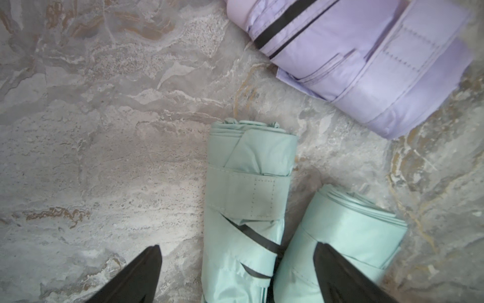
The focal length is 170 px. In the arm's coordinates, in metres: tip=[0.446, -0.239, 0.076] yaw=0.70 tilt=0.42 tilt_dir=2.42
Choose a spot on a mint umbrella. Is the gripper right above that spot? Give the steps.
Mint umbrella: at (246, 199)
Where the gripper would land: (240, 229)
Gap right in the image ≈ 0.005 m
Gap up in the image ≈ 0.021 m
Image right, in the arm's axes = (cos(yaw), sin(yaw)) = (cos(0.70), sin(0.70)) = (0.765, 0.644)
Image up, in the arm's axes = (-sin(yaw), cos(yaw)) = (-0.644, 0.765)
Move = gap right × image right + gap up × image up = 0.005 × (0.765, 0.644) + 0.021 × (-0.644, 0.765) = (-0.010, 0.019) m
Target = tip + move = (0.446, -0.239) + (-0.010, 0.019) = (0.436, -0.220) m
Length of the move = √((-0.010)² + 0.019²) = 0.021 m
Lined up (within 0.02 m)? 0.021 ≥ 0.02, so no
